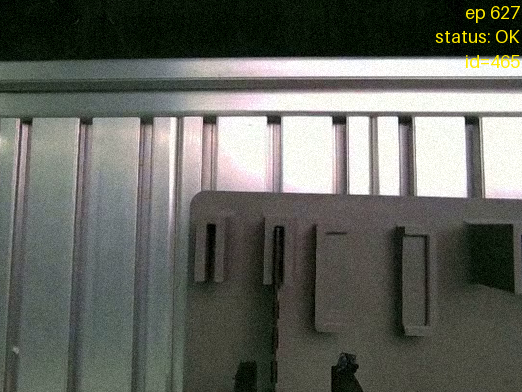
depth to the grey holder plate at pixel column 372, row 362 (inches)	8.6
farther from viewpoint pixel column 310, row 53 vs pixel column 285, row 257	pixel column 310, row 53
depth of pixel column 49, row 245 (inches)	8.9
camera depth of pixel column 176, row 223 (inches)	8.9
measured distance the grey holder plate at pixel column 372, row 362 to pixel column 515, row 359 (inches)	3.1
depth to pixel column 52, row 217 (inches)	8.9
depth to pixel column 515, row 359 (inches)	8.6
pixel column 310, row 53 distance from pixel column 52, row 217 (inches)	36.1
